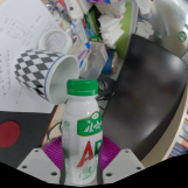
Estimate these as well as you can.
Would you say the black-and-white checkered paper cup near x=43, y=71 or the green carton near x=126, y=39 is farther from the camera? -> The green carton is more distant.
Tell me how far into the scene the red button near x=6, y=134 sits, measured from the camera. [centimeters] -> It's 15.5 centimeters away.
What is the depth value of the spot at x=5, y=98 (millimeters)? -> It's roughly 129 millimeters from the lens.
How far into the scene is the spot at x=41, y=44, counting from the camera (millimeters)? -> 143 millimeters from the camera.
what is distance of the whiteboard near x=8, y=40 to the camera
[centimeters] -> 9.4 centimeters or so.
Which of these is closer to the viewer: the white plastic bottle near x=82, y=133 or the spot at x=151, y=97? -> The nearer one is the white plastic bottle near x=82, y=133.
